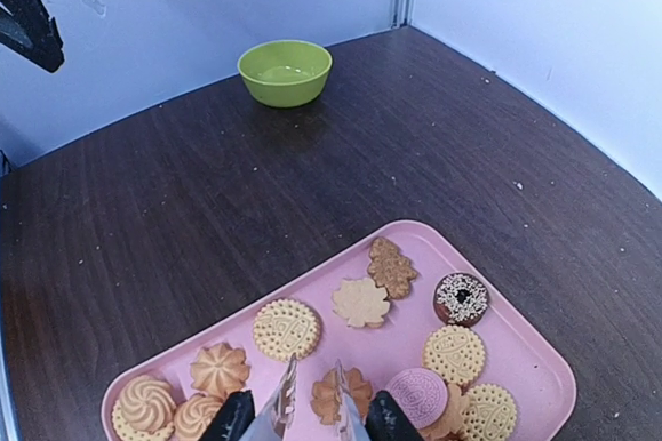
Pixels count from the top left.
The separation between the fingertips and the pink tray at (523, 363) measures 240 millimeters.
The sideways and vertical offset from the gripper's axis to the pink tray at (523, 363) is 167 millimeters to the right and 128 millimeters down.
